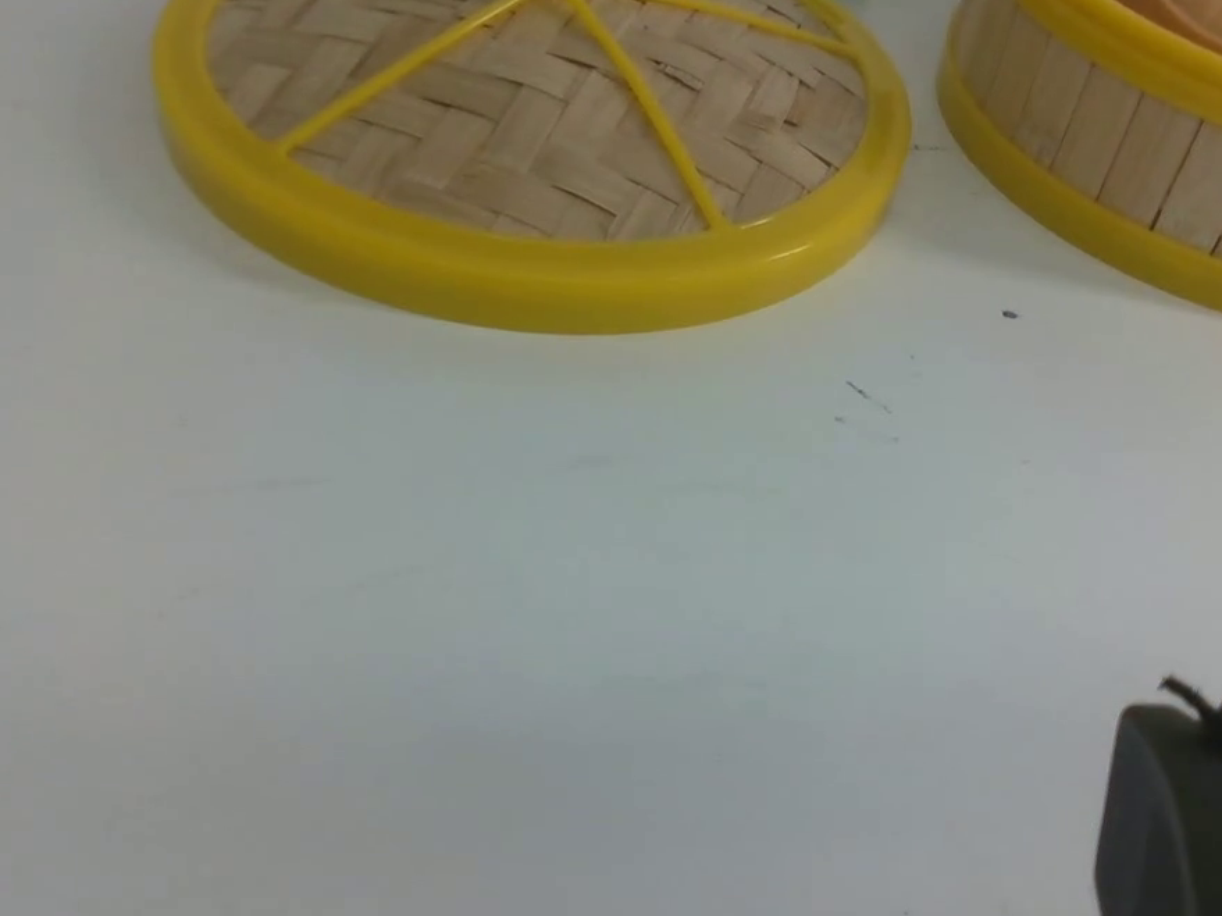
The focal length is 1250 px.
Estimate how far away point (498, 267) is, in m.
0.301
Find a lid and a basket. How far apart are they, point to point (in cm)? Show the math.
Lid: at (534, 131), depth ≈ 32.6 cm
Basket: at (1200, 173), depth ≈ 34.8 cm
Offset across the image ≈ 18.1 cm
Depth offset = 34.8 − 32.6 = 2.2 cm
Straight-line distance = √(offset across the image² + depth offset²) = √(18.1² + 2.2²) = 18.2 cm
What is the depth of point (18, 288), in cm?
29.4
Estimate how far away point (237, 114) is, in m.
0.323
